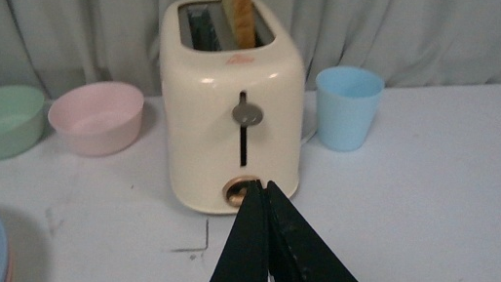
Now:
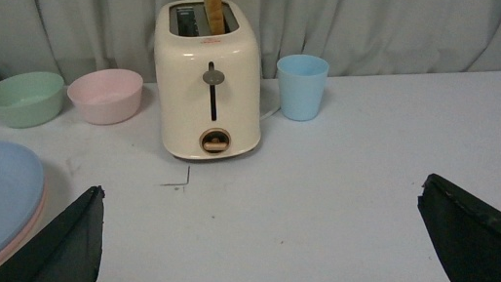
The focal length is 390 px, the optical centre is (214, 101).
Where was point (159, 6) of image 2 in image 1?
[164, 5]
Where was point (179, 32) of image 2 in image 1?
[194, 43]
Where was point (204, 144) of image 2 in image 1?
[229, 197]
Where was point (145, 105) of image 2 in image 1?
[148, 128]
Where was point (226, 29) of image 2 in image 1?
[257, 41]
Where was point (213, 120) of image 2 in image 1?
[243, 166]
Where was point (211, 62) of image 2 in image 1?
[242, 92]
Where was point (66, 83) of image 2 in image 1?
[49, 98]
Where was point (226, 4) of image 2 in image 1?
[254, 5]
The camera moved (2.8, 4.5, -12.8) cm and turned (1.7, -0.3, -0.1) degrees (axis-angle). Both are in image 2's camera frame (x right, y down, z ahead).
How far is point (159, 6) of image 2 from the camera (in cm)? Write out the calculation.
In image 1: (164, 5)
Lens distortion: small
Corrected for the turn = (164, 5) rotated by (-1.7, 0.3, 0.1) degrees = (167, 17)
Parallax in y = 17 − 6 = 11 px
Pixels from centre = 17 − 101 = -84 px
Depth = (focal length × move down − pixels from centre × move ahead) ÷ parallax = (390 × 4.5 − (-84) × (-12.8)) ÷ 11 = (1755 − 1075.2) ÷ 11 = 679.8 ÷ 11 = 61.8 cm
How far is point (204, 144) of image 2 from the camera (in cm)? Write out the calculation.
In image 1: (229, 197)
Lens distortion: small
Corrected for the turn = (229, 197) rotated by (-1.7, 0.3, 0.1) degrees = (231, 209)
Parallax in y = 209 − 144 = 65 px
Pixels from centre = 209 − 101 = 108 px
Depth = (focal length × move down − pixels from centre × move ahead) ÷ parallax = (390 × 4.5 − 108 × (-12.8)) ÷ 65 = (1755 − (-1382.4)) ÷ 65 = 3137.4 ÷ 65 = 48.3 cm
